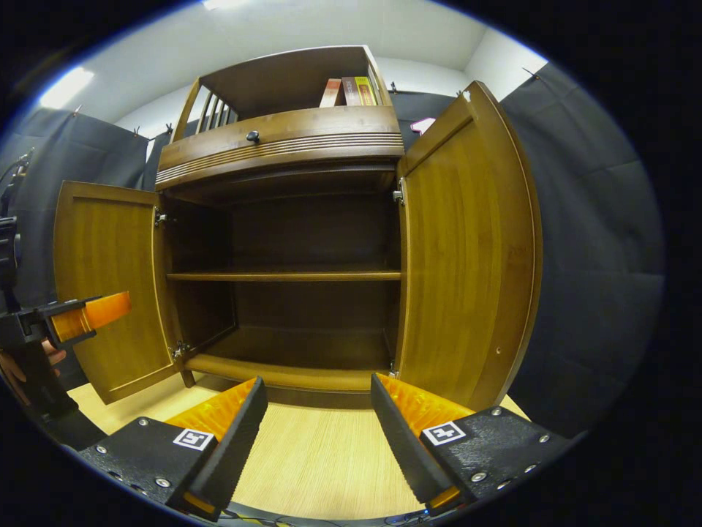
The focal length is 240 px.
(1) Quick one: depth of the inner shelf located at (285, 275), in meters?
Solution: approximately 0.452 meters
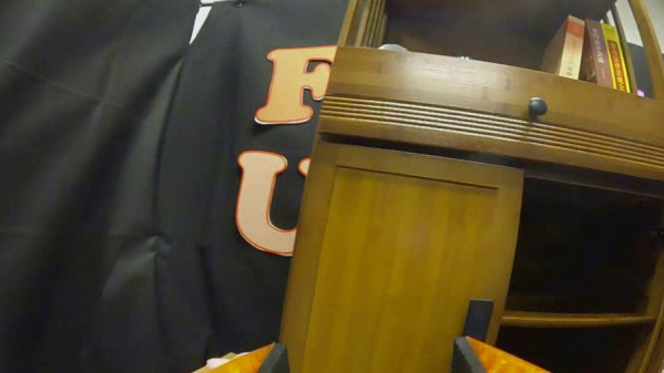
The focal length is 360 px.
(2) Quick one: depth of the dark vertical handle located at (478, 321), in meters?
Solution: approximately 0.374 meters
